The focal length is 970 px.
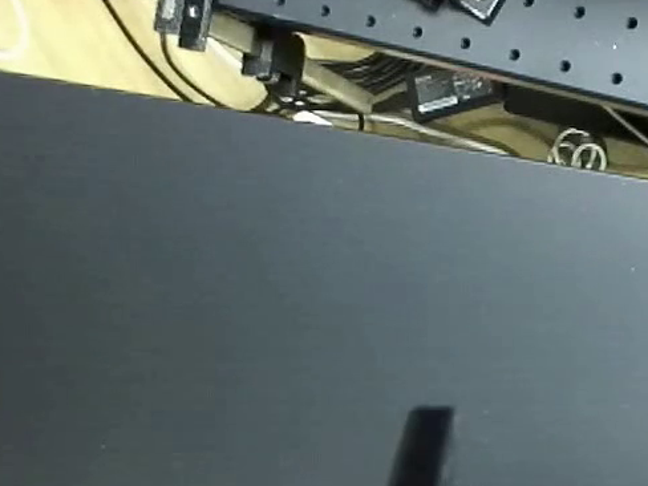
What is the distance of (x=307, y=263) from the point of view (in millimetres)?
612

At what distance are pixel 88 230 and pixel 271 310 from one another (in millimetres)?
140

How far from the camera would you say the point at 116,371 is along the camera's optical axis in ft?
2.212

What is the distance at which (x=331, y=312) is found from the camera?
60.4 cm

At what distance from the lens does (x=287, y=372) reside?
61.7cm

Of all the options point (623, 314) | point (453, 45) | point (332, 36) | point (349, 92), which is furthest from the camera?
point (349, 92)

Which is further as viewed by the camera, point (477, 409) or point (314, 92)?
point (314, 92)

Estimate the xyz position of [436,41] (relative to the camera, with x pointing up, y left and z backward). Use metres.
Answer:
(0.114, -0.064, -0.564)

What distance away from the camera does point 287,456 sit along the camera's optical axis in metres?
0.617

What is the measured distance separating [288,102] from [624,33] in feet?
0.813

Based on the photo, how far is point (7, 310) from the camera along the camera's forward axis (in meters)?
0.713

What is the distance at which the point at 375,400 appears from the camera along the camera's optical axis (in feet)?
1.936

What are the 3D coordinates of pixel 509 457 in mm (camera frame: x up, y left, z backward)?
(-124, -106, -551)

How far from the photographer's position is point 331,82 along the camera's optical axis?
2.218 ft

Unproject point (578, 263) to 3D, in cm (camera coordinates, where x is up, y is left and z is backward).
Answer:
(-1.0, -14.1, -53.4)

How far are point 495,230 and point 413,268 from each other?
5.6 centimetres

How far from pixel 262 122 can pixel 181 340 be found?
148 mm

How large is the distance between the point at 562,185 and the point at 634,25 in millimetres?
93

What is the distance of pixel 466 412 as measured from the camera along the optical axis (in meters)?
0.563

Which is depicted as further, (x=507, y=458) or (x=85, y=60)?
(x=85, y=60)

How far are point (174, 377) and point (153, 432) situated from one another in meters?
0.040

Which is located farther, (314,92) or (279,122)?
(314,92)

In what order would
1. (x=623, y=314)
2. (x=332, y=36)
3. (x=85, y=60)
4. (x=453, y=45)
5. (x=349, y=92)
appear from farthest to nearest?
1. (x=85, y=60)
2. (x=349, y=92)
3. (x=332, y=36)
4. (x=453, y=45)
5. (x=623, y=314)
